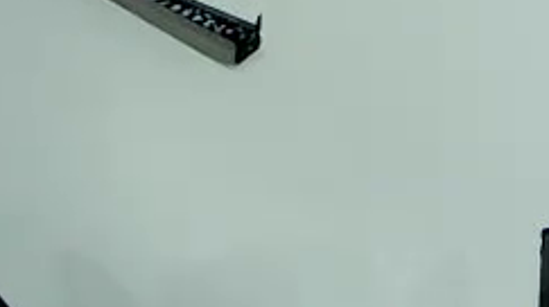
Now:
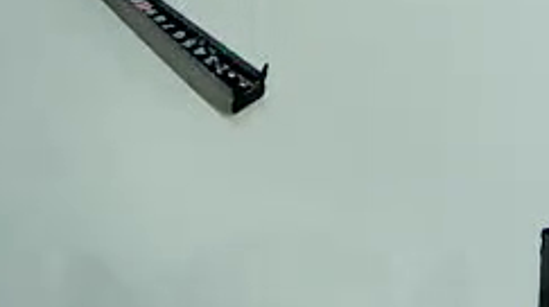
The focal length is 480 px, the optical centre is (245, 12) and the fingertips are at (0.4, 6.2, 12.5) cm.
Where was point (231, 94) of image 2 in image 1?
[232, 46]
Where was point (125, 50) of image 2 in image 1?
[124, 29]
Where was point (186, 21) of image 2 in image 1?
out of view
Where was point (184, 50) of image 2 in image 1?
[182, 19]
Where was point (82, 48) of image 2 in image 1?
[87, 32]
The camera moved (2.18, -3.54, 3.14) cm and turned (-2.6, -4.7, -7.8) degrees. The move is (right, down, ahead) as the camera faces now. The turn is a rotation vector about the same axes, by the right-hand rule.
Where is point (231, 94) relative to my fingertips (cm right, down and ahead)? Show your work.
Match in image 1: (232, 46)
Lens distortion: small
Corrected for the turn = (232, 46) rotated by (2.6, 4.7, 7.8) degrees = (268, 25)
Disparity in y = 25 - 94 = -69 px
Pixels from centre = 25 - 12 = 13 px
Depth = (focal length * move down - pixels from centre * move ahead) / disparity = (480 * (-3.54) - 13 * 3.14) / (-69) = (-1699.2 - 40.82) / (-69) = -1740.02 / (-69) = 25.2 cm
Right of the camera = (x - centre x) * depth / focal length = (231 - 245) * 25.2 / 480 = -0.7 cm
Down from the camera = (y - centre y) * depth / focal length = (94 - 12) * 25.2 / 480 = 4.3 cm
Offset = (right, down, depth) - fingertips = (-0.7, 4.3, 25.2) - (0.4, 6.2, 12.5) = (-1.1, -1.9, 12.7) cm
Would the fingertips close on that exact spot? no
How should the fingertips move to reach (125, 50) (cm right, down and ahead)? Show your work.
Match in image 1: (124, 29)
Lens distortion: small
Corrected for the turn = (124, 29) rotated by (2.6, 4.7, 7.8) degrees = (165, -6)
Disparity in y = -6 - 50 = -56 px
Pixels from centre = -6 - 12 = -18 px
Depth = (focal length * move down - pixels from centre * move ahead) / disparity = (480 * (-3.54) - (-18) * 3.14) / (-56) = (-1699.2 - (-56.52)) / (-56) = -1642.68 / (-56) = 29.3 cm
Right of the camera ≈ -7.5 cm
Down from the camera ≈ 2.4 cm
Offset = (right, down, depth) - fingertips = (-7.5, 2.4, 29.3) - (0.4, 6.2, 12.5) = (-7.9, -3.8, 16.8) cm
Would the fingertips close on that exact spot? no
